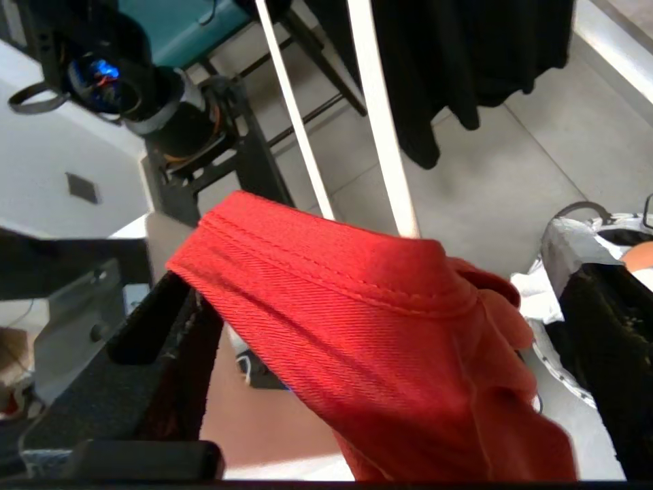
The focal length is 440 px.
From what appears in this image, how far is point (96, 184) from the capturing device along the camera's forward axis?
155.5 centimetres

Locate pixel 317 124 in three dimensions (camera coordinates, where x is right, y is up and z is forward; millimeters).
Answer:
(-27, 431, 1581)

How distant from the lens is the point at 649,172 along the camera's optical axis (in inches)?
41.09

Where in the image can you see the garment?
(389, 320)

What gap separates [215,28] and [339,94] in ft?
1.810

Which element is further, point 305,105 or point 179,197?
point 305,105

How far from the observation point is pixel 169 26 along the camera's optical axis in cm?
107.8

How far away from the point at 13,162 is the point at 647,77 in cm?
172.2

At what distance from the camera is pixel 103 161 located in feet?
5.411

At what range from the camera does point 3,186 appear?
49.46 inches

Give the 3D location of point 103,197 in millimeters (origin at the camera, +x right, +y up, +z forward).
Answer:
(-754, 161, 1549)

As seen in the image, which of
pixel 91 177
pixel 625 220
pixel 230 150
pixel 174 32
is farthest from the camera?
pixel 91 177

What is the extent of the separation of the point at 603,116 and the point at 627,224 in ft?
1.727

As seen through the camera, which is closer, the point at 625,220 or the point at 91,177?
the point at 625,220

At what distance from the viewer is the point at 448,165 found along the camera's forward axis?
4.293ft

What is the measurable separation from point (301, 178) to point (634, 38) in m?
1.002

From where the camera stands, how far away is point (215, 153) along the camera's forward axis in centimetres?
55.2

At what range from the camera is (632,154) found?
1075 millimetres
